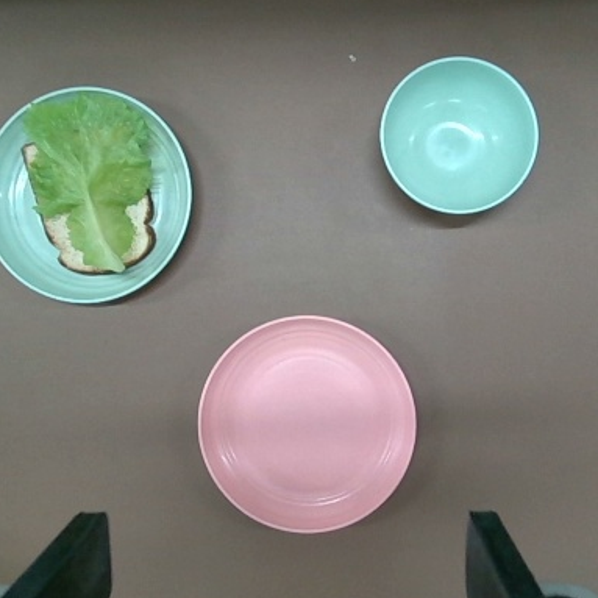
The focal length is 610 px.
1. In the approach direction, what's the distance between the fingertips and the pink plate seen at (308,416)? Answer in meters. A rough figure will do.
0.40 meters
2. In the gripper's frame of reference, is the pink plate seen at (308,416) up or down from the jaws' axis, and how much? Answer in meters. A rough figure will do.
down by 0.08 meters
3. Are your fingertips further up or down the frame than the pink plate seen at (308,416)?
down
